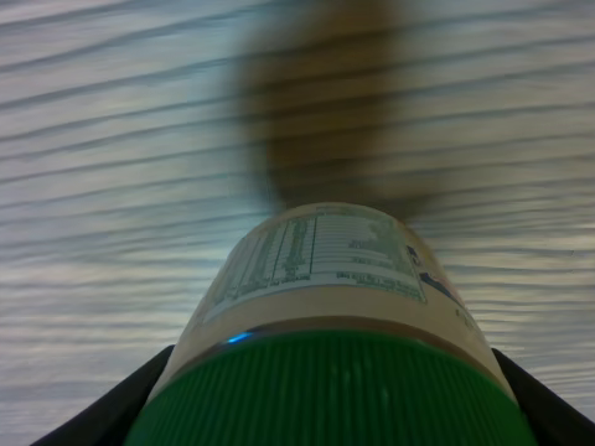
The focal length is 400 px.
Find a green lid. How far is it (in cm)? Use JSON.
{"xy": [309, 388], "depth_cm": 5.0}
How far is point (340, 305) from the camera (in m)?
0.063
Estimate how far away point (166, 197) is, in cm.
14.0
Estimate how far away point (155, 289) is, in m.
0.161
